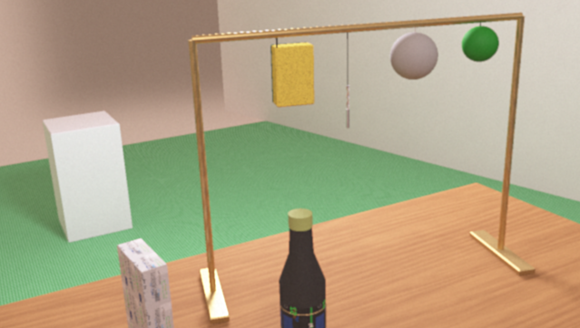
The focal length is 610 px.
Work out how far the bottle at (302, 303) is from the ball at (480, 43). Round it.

approximately 50 cm

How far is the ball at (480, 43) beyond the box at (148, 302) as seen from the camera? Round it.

approximately 17 cm

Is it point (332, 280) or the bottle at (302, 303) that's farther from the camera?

point (332, 280)

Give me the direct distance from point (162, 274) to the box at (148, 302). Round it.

approximately 4 cm

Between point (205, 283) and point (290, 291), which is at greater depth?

point (205, 283)

